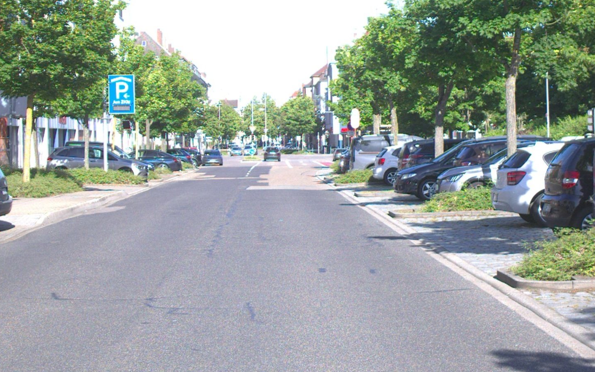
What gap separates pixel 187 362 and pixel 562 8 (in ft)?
67.4

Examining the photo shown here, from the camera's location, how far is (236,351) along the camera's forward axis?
10145 mm

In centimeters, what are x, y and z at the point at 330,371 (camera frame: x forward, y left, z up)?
(924, -21, -121)

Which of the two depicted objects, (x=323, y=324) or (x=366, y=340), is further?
(x=323, y=324)

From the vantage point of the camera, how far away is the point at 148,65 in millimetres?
63425

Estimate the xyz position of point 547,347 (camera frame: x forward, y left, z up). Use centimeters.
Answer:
(1042, -184, -118)

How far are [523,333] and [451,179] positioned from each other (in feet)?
67.7

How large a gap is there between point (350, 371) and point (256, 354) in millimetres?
1036

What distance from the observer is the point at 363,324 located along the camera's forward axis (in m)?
11.6

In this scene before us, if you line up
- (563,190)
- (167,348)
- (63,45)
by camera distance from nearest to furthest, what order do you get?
(167,348) < (563,190) < (63,45)

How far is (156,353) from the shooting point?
10076 millimetres

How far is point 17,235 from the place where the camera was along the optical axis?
2469 cm

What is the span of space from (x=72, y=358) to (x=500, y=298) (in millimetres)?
5162

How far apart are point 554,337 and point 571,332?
0.45 metres

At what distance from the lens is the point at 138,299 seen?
13.8 meters

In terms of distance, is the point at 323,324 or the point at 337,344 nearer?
the point at 337,344

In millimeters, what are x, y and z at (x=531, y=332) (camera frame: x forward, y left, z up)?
(11282, -1868, -1160)

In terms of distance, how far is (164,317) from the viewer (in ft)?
40.0

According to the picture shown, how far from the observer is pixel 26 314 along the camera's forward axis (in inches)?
498

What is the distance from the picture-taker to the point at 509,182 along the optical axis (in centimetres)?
2511

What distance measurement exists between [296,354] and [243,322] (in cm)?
191

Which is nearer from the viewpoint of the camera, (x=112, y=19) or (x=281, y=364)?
(x=281, y=364)

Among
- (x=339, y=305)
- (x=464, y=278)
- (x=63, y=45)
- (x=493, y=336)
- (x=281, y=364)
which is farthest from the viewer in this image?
(x=63, y=45)
